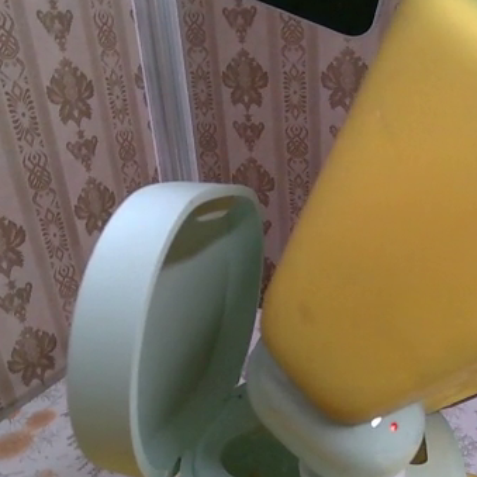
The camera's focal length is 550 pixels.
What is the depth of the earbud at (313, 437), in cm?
5.9
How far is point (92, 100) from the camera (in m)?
0.654
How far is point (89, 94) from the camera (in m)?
0.648
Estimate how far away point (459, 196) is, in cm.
4.4
